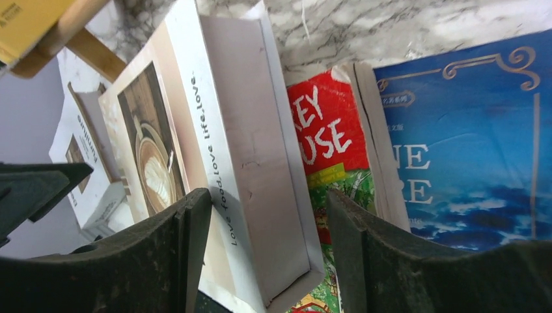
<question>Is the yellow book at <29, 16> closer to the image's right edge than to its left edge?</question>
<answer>no</answer>
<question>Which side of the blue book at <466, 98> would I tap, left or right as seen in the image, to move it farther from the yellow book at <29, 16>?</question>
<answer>left</answer>
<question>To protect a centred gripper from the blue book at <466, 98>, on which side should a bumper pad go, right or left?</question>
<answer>right</answer>
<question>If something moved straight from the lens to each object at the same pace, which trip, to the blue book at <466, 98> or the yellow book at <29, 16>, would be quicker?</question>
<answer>the blue book</answer>
